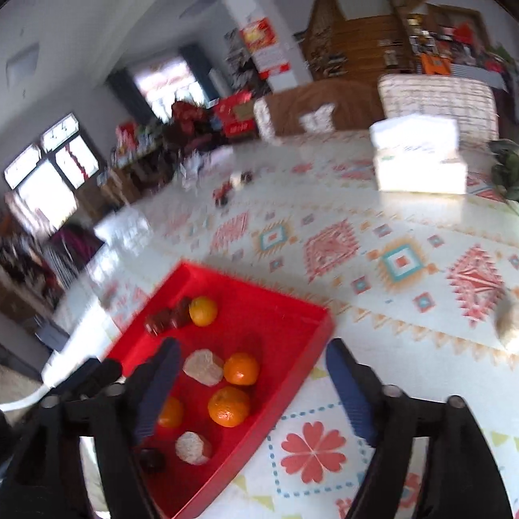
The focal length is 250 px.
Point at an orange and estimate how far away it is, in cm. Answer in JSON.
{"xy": [241, 369], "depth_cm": 20.1}
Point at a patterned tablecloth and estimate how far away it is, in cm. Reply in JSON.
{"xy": [395, 255], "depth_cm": 24.2}
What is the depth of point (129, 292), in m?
0.429
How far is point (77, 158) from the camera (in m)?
3.609
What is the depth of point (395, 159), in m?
0.269
